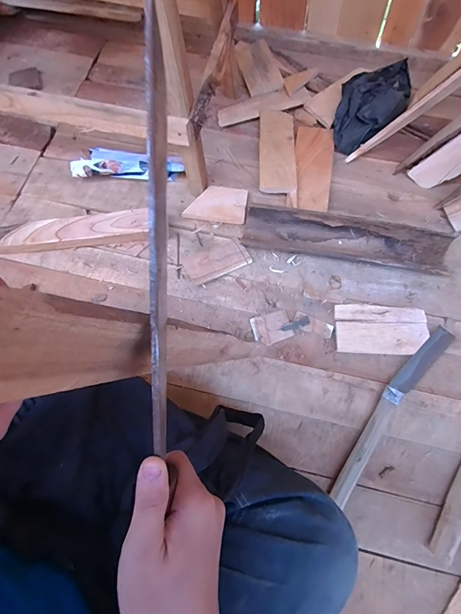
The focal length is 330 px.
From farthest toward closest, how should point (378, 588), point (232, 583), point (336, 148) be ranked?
point (336, 148) > point (378, 588) > point (232, 583)

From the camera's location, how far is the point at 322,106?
0.846 m

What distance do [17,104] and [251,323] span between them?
621 mm

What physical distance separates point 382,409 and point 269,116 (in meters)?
0.740

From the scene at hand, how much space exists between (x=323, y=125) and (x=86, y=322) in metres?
0.879

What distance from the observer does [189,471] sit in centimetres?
23.8

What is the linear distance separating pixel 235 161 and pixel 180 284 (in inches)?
14.00

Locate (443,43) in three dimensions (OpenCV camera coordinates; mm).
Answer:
(595, -737, 922)

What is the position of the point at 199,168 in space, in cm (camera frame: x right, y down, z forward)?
(-6.7, -29.7, 70.4)

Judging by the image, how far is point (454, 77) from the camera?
2.199ft

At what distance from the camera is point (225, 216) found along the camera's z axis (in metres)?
0.744

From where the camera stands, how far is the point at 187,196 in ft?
2.619

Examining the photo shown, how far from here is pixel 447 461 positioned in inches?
22.53

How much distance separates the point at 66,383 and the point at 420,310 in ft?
2.193

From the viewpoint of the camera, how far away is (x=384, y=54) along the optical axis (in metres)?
0.940

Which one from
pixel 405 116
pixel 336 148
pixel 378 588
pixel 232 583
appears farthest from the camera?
pixel 336 148

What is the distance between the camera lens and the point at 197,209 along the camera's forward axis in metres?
0.744

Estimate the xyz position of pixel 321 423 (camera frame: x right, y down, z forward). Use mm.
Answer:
(165, 211, 596)

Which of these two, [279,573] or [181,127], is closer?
[279,573]

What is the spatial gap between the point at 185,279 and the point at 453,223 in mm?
620

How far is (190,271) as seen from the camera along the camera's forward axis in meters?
0.696

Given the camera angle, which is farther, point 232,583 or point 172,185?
point 172,185
